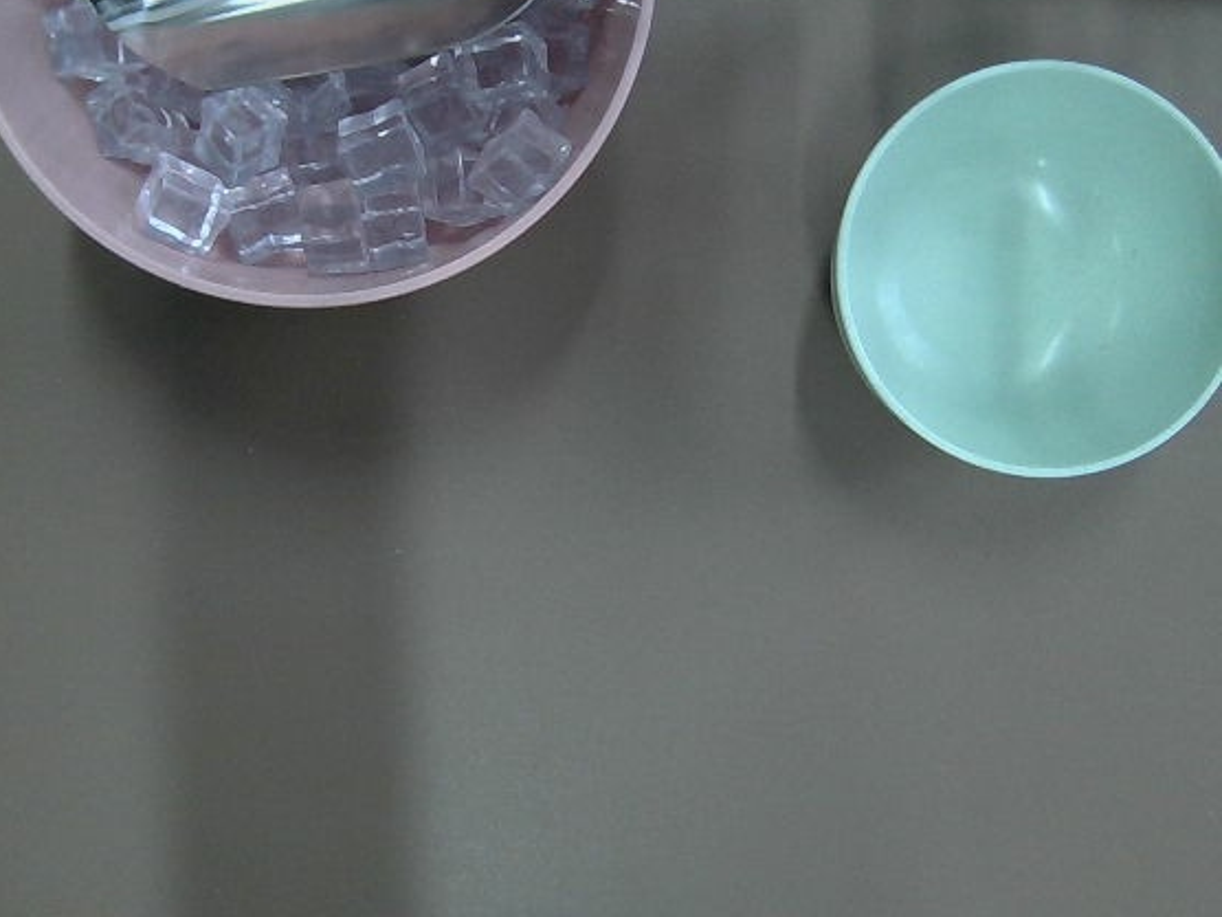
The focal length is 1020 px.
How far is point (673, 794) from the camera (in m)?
0.386
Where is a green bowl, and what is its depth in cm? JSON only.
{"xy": [1029, 289], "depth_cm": 38.1}
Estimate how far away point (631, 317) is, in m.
0.388
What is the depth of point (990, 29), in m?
0.391
